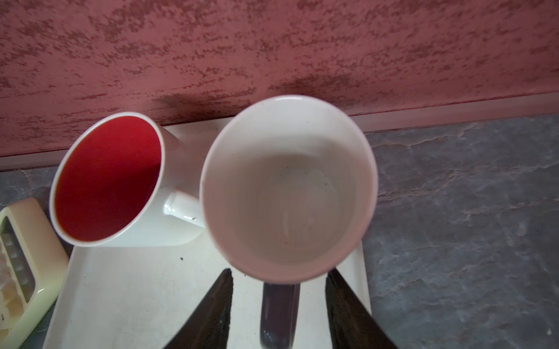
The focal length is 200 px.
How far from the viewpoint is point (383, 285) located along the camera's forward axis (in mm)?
147

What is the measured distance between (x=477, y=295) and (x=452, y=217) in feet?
0.16

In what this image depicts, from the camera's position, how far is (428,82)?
16.9cm

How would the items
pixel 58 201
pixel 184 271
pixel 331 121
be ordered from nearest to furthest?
pixel 331 121, pixel 58 201, pixel 184 271

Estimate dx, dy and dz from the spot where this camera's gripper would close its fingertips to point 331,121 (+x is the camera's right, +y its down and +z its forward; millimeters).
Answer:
(30, -74, 10)

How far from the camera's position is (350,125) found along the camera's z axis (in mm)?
95

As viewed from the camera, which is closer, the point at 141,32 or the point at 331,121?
the point at 331,121

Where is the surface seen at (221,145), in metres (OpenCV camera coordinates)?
(-0.030, -0.012, 0.108)

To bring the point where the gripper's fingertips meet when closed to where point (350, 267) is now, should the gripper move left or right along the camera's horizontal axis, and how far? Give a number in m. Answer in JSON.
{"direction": "right", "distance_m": 0.058}

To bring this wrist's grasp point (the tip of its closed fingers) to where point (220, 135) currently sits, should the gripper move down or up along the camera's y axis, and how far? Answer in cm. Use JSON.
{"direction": "up", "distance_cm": 6.8}

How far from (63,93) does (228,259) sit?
22.6 centimetres

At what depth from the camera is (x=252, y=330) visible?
5.96 inches

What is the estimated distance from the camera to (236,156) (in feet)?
0.38

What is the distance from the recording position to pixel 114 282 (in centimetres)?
18.6

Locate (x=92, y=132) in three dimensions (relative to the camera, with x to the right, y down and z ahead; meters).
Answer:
(-0.131, -0.025, 0.140)

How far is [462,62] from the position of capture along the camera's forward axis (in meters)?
0.15

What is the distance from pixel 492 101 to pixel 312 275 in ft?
0.75

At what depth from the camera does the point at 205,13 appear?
0.389 feet

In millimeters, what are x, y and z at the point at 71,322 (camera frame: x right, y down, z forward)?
(-189, 133, 181)

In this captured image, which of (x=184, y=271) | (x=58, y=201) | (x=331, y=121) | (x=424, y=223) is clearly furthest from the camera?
(x=184, y=271)

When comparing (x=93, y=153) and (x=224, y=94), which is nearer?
(x=93, y=153)

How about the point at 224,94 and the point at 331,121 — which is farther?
the point at 224,94

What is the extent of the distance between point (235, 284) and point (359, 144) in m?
0.14

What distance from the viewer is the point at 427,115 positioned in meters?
0.18

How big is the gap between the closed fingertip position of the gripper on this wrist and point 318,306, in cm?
7.8

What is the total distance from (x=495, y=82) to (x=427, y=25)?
10.6 cm

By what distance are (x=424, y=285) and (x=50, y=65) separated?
0.32 m
